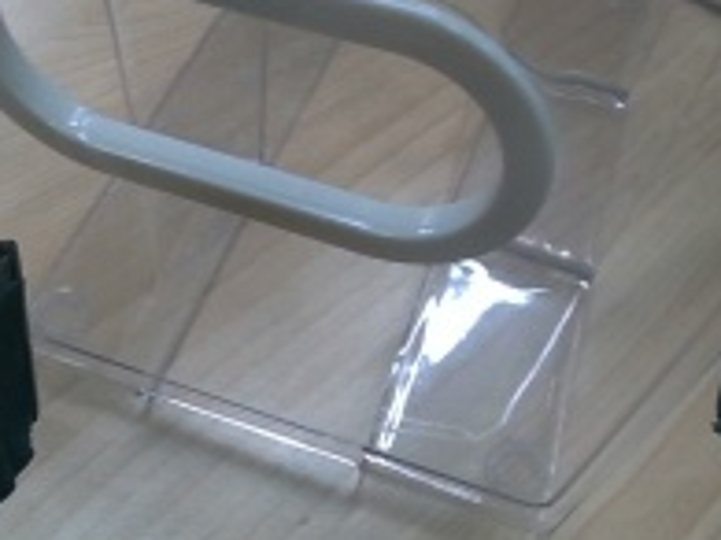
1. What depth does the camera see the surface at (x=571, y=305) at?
About 228 mm
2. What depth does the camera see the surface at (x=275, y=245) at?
About 230 mm
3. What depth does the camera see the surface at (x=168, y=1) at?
About 288 mm
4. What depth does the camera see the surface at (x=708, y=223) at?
About 250 mm
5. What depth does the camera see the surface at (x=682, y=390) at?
About 215 mm
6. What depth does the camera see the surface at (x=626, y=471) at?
About 200 mm
